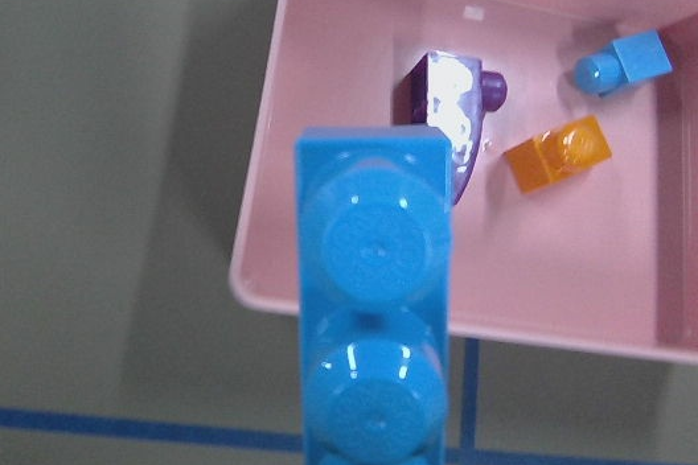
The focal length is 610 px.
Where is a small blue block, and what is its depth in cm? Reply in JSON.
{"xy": [373, 189], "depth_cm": 11.0}
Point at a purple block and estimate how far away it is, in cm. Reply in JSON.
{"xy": [452, 93], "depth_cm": 38.9}
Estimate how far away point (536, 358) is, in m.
0.40
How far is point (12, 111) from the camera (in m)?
0.37
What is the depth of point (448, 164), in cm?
12.1
